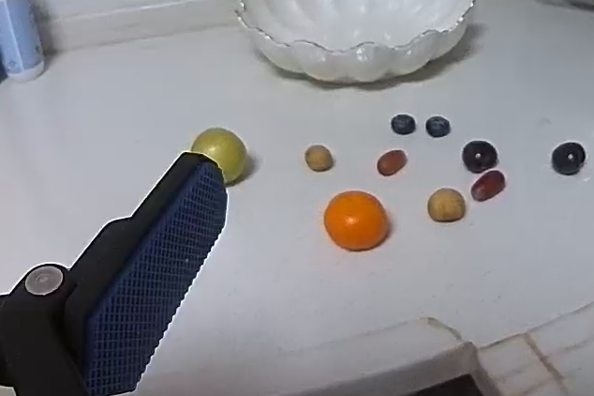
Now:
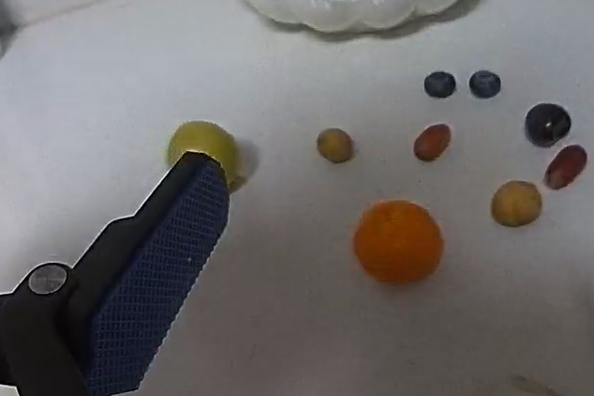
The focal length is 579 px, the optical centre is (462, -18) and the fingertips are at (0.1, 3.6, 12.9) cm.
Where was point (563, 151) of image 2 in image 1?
[487, 174]
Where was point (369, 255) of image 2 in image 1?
[333, 228]
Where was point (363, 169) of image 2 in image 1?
[337, 176]
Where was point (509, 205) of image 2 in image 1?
[438, 204]
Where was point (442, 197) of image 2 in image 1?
[393, 199]
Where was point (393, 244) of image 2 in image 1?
[351, 221]
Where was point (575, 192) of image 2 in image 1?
[493, 204]
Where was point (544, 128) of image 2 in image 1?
[475, 158]
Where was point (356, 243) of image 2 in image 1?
[325, 218]
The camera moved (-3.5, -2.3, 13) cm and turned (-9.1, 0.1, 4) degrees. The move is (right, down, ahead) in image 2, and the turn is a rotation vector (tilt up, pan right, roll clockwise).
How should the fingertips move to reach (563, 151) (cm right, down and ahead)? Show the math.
In image 1: (487, 174)
Lens distortion: small
With the camera's turn undone = (487, 174) rotated by (9.1, -0.1, -4) degrees = (495, 74)
Disparity in y = 74 − 151 = -77 px
Pixels from centre = 74 − (-18) = 92 px
Depth = (focal length × move down − pixels from centre × move ahead) / disparity = (579 × (-2.3) − 92 × 13) / (-77) = (-1331.7 − 1196) / (-77) = -2527.7 / (-77) = 32.8 cm
Right of the camera ≈ 6.0 cm
Down from the camera ≈ 10.0 cm
Offset = (right, down, depth) − fingertips = (6.0, 10.0, 32.8) − (0.1, 3.6, 12.9) = (5.9, 6.4, 19.9) cm
Between the fingers? no
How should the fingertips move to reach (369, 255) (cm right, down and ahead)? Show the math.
In image 1: (333, 228)
Lens distortion: significant, but it mostly cancels in the depth
With the camera's turn undone = (333, 228) rotated by (9.1, -0.1, -4) degrees = (352, 133)
Disparity in y = 133 − 255 = -122 px
Pixels from centre = 133 − (-18) = 151 px
Depth = (focal length × move down − pixels from centre × move ahead) / disparity = (579 × (-2.3) − 151 × 13) / (-122) = (-1331.7 − 1963) / (-122) = -3294.7 / (-122) = 27.0 cm
Right of the camera ≈ -4.8 cm
Down from the camera ≈ 13.9 cm
Offset = (right, down, depth) − fingertips = (-4.8, 13.9, 27.0) − (0.1, 3.6, 12.9) = (-4.9, 10.3, 14.1) cm
Between the fingers? no
